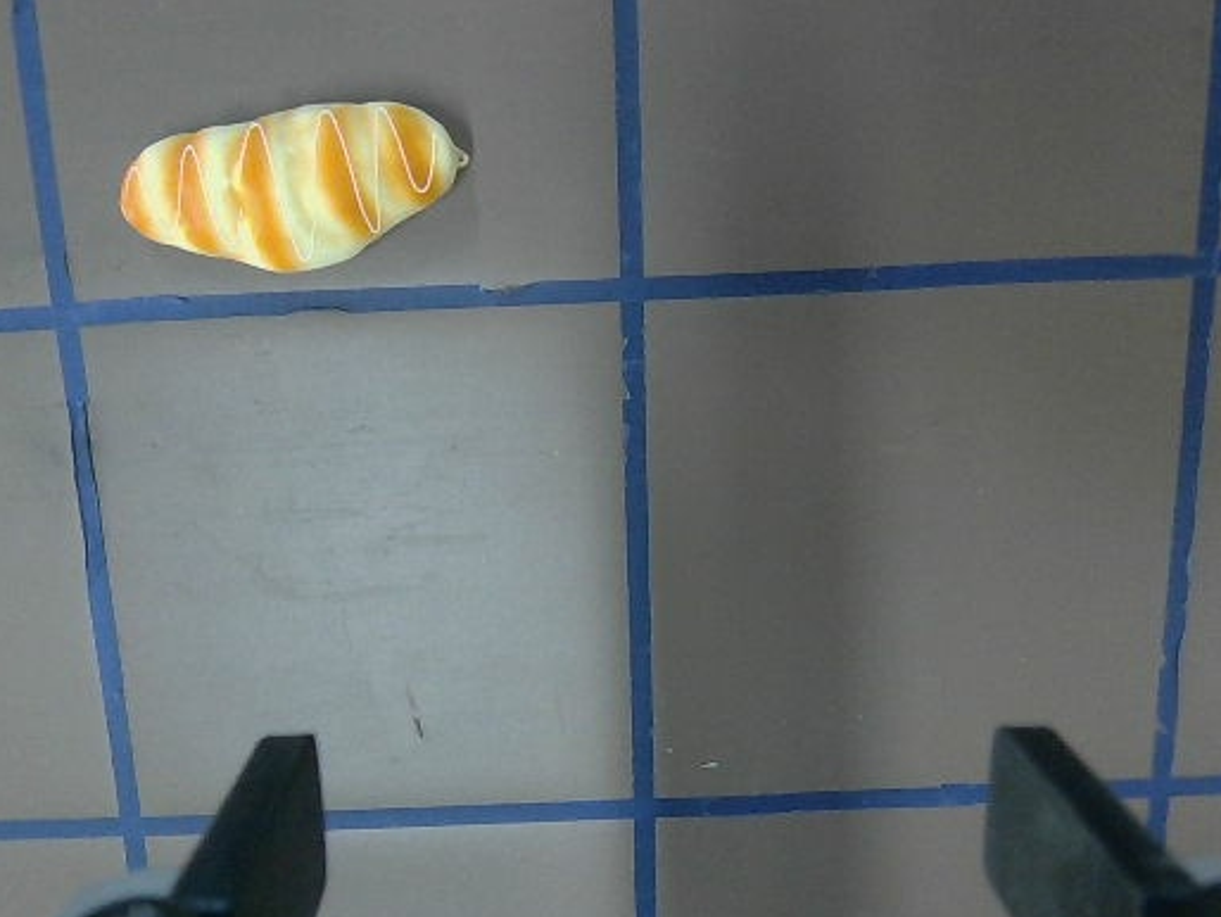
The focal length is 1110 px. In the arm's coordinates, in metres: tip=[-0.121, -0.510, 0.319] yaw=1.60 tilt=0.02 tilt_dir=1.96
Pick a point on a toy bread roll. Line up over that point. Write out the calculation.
Toy bread roll: pixel (290, 181)
Where the gripper would land: (608, 422)
Gap right in the picture ≈ -0.120 m
Gap up in the picture ≈ 0.101 m
Picture right, in the arm's axes = (cos(yaw), sin(yaw)) = (cos(1.60), sin(1.60)) = (-0.029, 1.000)
Picture up, in the arm's axes = (-sin(yaw), cos(yaw)) = (-1.000, -0.029)
Move = gap right × picture right + gap up × picture up = -0.120 × (-0.029, 1.000) + 0.101 × (-1.000, -0.029) = (-0.098, -0.123) m
Target = tip + move = (-0.121, -0.510) + (-0.098, -0.123) = (-0.219, -0.633) m
Length of the move = √((-0.098)² + (-0.123)²) = 0.157 m
Lined up already (within 0.02 m)? 0.157 ≥ 0.02, so no
